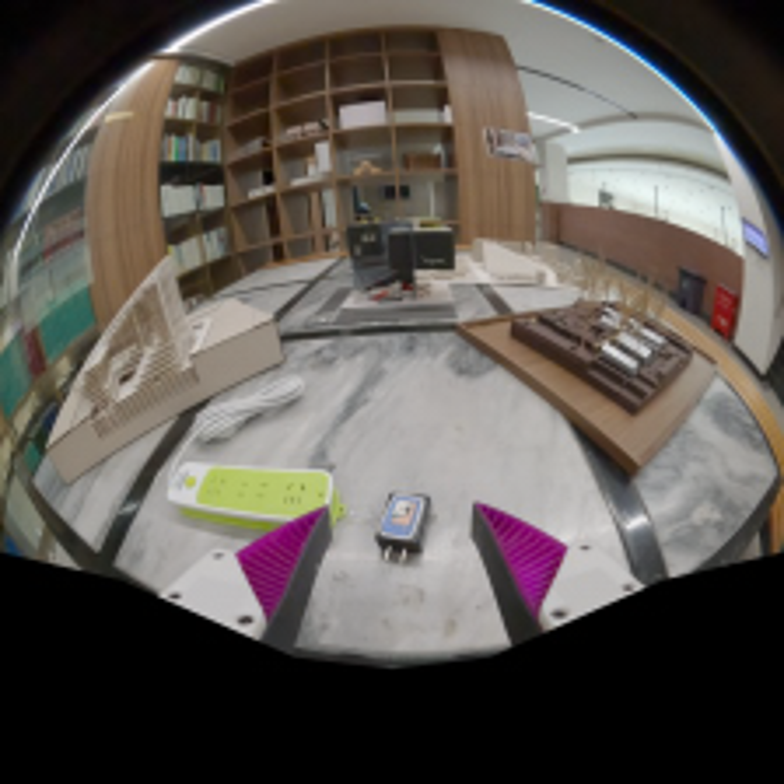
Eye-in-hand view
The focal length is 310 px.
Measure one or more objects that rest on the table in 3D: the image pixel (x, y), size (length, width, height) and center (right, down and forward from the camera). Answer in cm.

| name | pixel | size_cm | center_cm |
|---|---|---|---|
| black power adapter | [400, 533] | [5.7, 3.7, 2.6] | [1.1, 11.6, 24.4] |
| green white power strip | [208, 491] | [20.3, 6.0, 3.0] | [-14.8, 11.1, 27.0] |

